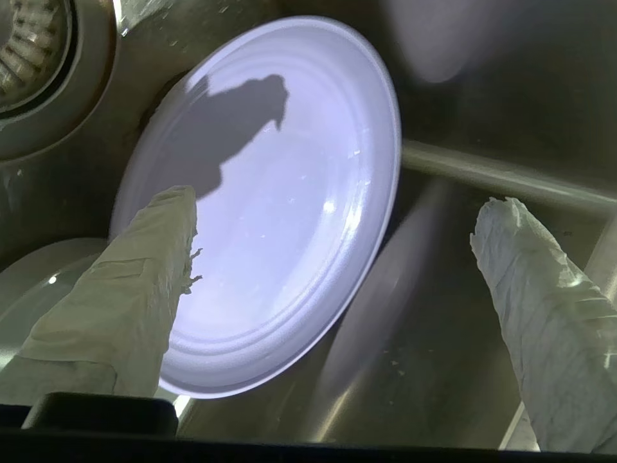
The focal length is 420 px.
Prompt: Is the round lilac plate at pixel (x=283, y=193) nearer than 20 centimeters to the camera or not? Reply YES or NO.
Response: NO.

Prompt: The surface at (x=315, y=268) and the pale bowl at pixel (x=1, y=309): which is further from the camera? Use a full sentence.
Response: Of the surface at (x=315, y=268) and the pale bowl at pixel (x=1, y=309), the one farther from the camera is the surface at (x=315, y=268).

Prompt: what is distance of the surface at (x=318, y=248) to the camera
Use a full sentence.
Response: The estimated depth of the surface at (x=318, y=248) from the camera is 29.0 centimeters.

